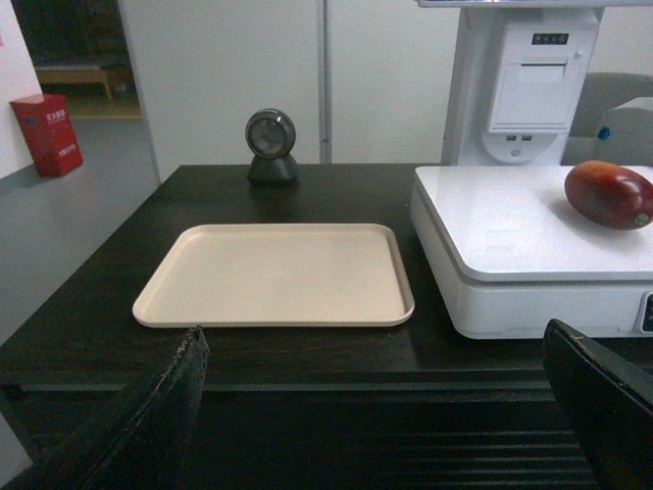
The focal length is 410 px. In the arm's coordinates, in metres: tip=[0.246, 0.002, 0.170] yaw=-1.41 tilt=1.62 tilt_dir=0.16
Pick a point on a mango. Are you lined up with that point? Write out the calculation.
Mango: pixel (609, 195)
Where the gripper would land if lowered straight down: below the picture
Offset right in the picture ≈ 0.261 m
Offset up in the picture ≈ 0.298 m
Picture right, in the arm's axes = (cos(yaw), sin(yaw)) = (cos(-1.41), sin(-1.41)) = (0.160, -0.987)
Picture up, in the arm's axes = (-sin(yaw), cos(yaw)) = (0.987, 0.160)
Move = offset right × picture right + offset up × picture up = 0.261 × (0.160, -0.987) + 0.298 × (0.987, 0.160) = (0.336, -0.210) m
New position = tip + move = (0.246, 0.002) + (0.336, -0.210) = (0.582, -0.208) m
Length of the move = √(0.336² + (-0.210)²) = 0.396 m
Lined up (within 0.02 m)? 0.396 ≥ 0.02, so no
